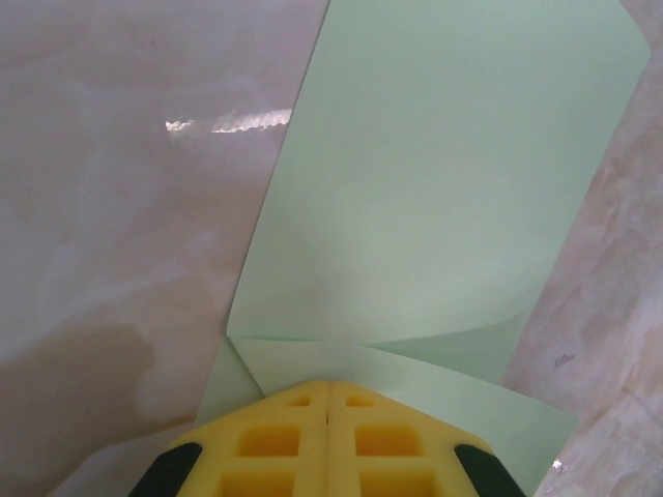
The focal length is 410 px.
Query: quick q: point (x=527, y=308) farther from cam than point (x=259, y=371)? Yes or no?
Result: Yes.
Query: camera to point (x=574, y=80) distance pls
Report lengths in inches. Tell me briefly.
Result: In this image, the depth of point (x=574, y=80) is roughly 4.3in.
Query: Along the viewing direction, how far away is point (x=367, y=355)? Report lengths in inches. Tell me briefly.
Result: By my estimate, point (x=367, y=355) is 3.8in from the camera.
Query: Which object lies further away from the lens, point (x=312, y=116) or point (x=604, y=467)? Answer in a sentence.
Result: Checking point (x=312, y=116) against point (x=604, y=467), the farther from the camera turns out to be point (x=604, y=467).
Query: What's the camera depth reading for point (x=178, y=319)? Report lengths in inches. Tell me briefly.
Result: Point (x=178, y=319) sits 2.8in from the camera.
Query: Estimate the true distance between point (x=574, y=80) and point (x=367, y=355). Report lengths in inches. Tell me briefly.
Result: The 3D distance between point (x=574, y=80) and point (x=367, y=355) comes to 3.6in.
